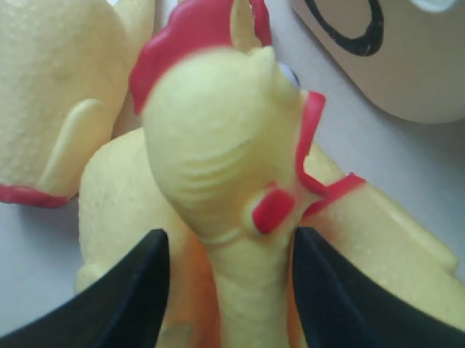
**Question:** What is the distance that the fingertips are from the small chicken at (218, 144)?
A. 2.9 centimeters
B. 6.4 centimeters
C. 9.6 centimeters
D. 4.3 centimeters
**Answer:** D

